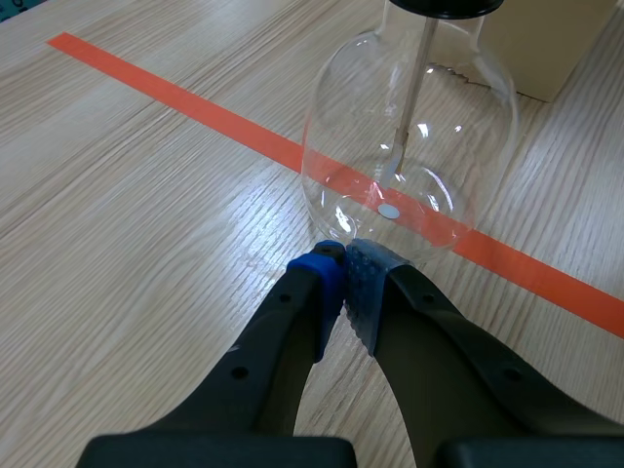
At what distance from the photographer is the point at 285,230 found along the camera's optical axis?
0.210 meters

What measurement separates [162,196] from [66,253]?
0.190 ft

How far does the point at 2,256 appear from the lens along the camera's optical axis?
203mm

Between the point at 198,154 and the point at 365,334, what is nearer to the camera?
the point at 365,334

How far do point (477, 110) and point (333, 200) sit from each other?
128 mm

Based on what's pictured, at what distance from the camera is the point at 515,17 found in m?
0.240

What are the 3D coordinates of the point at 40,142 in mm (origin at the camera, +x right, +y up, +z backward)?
(-181, 65, -250)

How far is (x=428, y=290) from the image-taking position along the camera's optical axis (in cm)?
10.8

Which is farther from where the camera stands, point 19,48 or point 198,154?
point 19,48

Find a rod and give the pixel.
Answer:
(414, 88)

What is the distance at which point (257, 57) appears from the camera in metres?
0.295

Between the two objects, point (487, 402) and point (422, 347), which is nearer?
point (487, 402)

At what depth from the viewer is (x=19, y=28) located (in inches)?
12.82

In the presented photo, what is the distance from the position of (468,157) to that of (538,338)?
0.380ft

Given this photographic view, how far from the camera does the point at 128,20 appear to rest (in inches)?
12.89

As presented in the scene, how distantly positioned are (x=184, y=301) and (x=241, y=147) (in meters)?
0.107

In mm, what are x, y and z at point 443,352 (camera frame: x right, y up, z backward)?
(30, -26, -89)

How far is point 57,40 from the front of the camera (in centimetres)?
31.5
